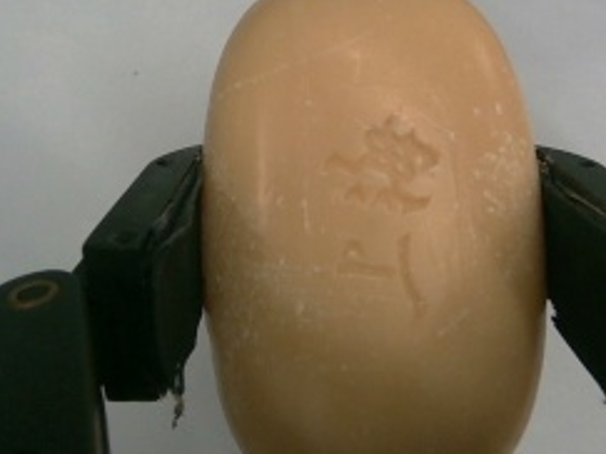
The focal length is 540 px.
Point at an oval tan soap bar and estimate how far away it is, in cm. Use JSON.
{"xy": [372, 258], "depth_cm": 6.9}
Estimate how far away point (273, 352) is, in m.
0.071
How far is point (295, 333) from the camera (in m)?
0.070
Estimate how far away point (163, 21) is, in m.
0.204
